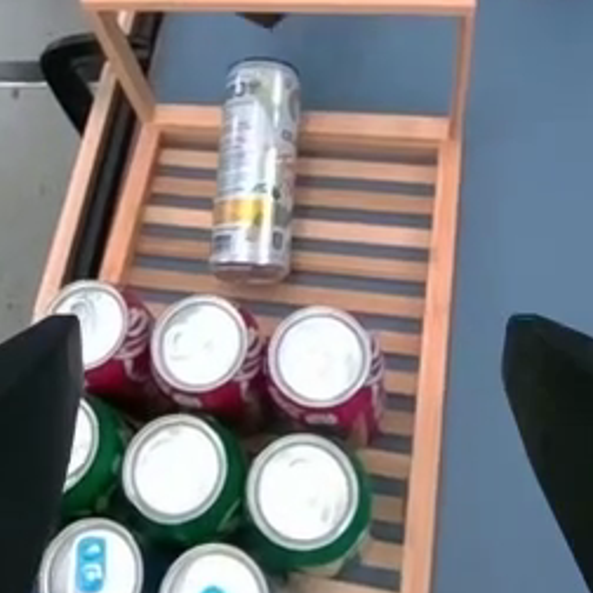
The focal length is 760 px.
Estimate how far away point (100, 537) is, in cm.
36.8
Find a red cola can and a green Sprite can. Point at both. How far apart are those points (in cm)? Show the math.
Red cola can: pixel (323, 349), depth ~ 40.2 cm
Green Sprite can: pixel (307, 481), depth ~ 37.1 cm
Difference across the image ~ 6.0 cm
Depth difference = 40.2 - 37.1 = 3.1 cm
Total distance = sqrt(difference across the image**2 + depth difference**2) = sqrt(6.0**2 + 3.1**2) = 6.8 cm
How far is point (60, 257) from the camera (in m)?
0.60
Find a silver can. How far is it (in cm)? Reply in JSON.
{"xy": [212, 589], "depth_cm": 34.4}
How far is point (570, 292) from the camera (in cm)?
51.9
